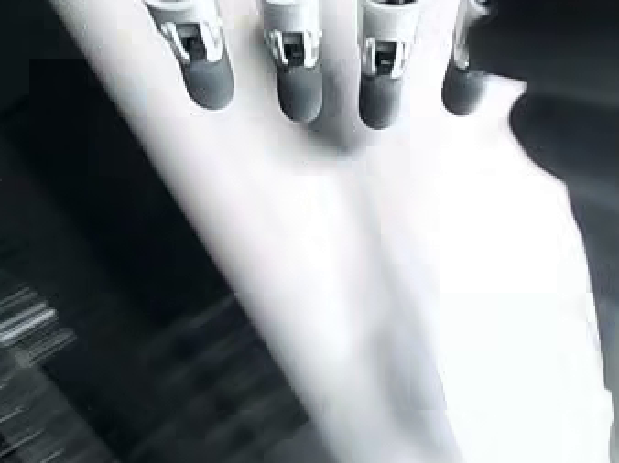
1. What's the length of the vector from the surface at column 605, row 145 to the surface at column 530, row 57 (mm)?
17mm
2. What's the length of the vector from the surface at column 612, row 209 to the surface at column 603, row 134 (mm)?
13mm
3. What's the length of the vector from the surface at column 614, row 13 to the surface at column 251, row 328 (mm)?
299mm
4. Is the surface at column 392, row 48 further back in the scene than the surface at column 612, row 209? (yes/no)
yes
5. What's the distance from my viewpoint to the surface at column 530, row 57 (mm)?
69mm
